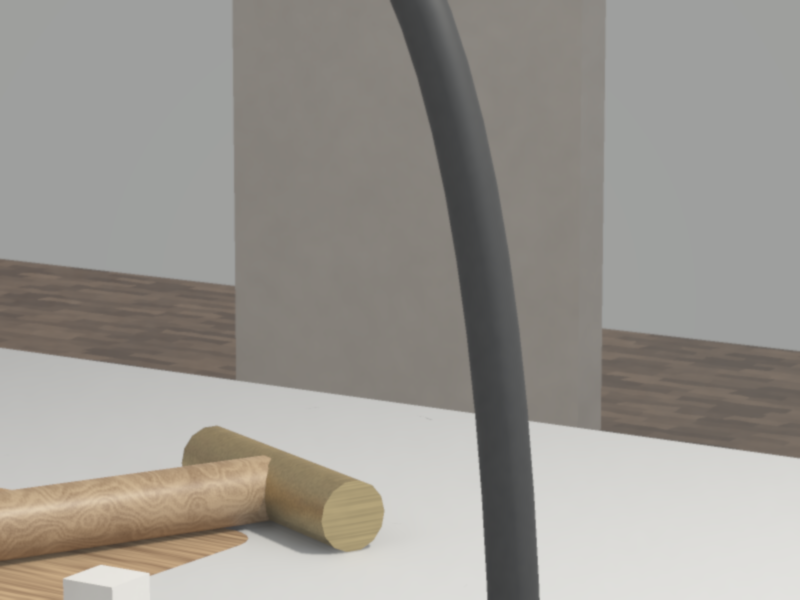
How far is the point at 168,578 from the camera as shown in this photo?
1.008 m

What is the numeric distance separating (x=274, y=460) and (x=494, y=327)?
387 mm

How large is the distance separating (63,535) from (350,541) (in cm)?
10.5

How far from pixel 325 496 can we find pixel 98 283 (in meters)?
5.546

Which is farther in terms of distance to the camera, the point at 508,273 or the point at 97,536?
the point at 97,536

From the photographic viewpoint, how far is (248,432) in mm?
1243

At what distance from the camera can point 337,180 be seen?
3649 millimetres

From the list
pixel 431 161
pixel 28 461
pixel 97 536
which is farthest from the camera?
pixel 431 161

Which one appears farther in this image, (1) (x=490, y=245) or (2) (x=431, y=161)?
(2) (x=431, y=161)

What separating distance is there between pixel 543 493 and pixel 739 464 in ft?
0.322

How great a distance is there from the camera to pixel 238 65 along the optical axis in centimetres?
371.1

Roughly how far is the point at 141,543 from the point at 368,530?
85 millimetres

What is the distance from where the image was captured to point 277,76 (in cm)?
367.9

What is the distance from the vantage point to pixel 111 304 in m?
6.267

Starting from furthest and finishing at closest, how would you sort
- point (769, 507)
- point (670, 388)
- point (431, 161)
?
point (670, 388)
point (431, 161)
point (769, 507)

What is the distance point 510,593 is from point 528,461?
0.109ft

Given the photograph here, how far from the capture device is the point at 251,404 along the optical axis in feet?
4.268

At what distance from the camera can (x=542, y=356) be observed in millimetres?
3514

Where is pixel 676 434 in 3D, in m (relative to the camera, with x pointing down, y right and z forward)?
(0.236, 0.484, 4.972)

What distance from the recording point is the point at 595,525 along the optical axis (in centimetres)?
108.2

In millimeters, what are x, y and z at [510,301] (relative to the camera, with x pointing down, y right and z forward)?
(0, 27, 703)

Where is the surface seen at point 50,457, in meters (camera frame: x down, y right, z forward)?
(0.066, -0.147, 1.195)

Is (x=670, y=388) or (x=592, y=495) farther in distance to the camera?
(x=670, y=388)
